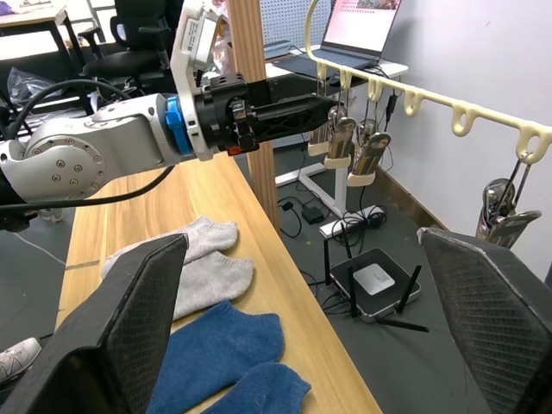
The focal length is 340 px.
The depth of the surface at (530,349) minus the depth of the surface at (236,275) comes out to -365 mm.
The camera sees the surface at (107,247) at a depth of 518 mm.
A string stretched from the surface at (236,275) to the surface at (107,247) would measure 231 mm.
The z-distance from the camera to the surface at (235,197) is 595 mm.
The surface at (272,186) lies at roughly 663 mm from the camera.
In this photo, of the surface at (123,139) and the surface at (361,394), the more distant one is the surface at (361,394).
